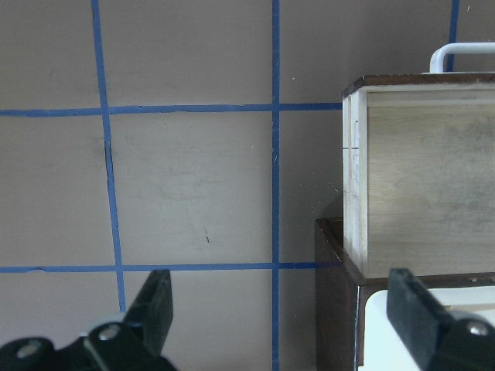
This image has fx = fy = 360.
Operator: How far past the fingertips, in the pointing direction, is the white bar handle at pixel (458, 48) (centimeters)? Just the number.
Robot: 23.3
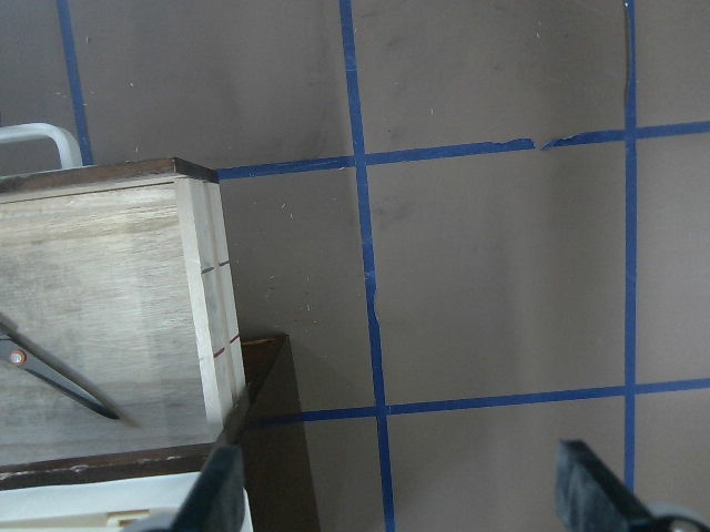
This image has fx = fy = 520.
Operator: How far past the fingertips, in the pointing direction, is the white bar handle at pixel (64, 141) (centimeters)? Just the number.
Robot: 30.9
